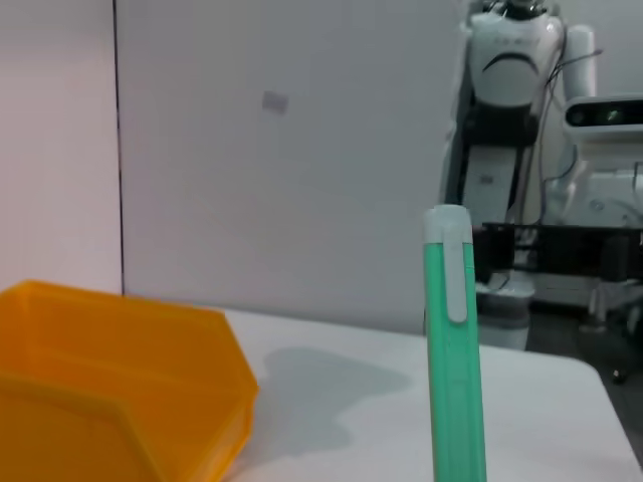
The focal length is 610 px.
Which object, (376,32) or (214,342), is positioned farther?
(376,32)

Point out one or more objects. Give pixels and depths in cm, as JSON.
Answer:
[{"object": "trash can", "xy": [121, 383], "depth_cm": 51.3}, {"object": "glue", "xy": [454, 340], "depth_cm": 19.6}]

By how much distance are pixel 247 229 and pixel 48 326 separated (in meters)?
0.301

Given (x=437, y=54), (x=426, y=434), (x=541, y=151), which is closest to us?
(x=426, y=434)

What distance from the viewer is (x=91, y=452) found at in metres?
0.380

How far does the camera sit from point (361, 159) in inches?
28.62

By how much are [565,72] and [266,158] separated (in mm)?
1719

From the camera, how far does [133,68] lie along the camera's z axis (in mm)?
743

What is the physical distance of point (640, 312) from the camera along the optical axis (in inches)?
103.34

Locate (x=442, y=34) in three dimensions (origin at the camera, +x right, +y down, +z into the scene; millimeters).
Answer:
(140, -230, 676)

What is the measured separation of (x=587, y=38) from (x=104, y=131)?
1834 millimetres

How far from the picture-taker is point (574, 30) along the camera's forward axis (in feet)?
6.788

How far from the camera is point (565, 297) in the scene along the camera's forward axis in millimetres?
2961

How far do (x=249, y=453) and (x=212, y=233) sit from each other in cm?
33.7

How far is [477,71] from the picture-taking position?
2.187 m

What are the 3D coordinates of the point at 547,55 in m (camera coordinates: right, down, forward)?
(0.788, -0.640, 2.098)

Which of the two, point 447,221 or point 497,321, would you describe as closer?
point 447,221

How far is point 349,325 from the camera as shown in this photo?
785 mm
